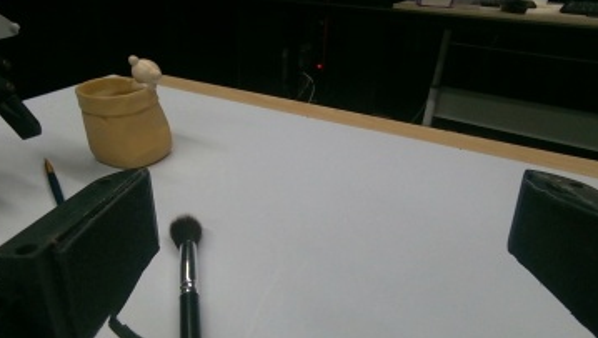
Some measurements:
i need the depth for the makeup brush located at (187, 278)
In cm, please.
23.3 centimetres
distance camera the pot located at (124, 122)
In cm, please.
35.0 centimetres
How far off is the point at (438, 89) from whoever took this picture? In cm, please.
159.4 centimetres
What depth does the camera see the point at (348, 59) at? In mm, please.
1856 millimetres
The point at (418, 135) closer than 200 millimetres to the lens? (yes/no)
no
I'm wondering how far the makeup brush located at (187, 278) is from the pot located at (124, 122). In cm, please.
19.1 centimetres
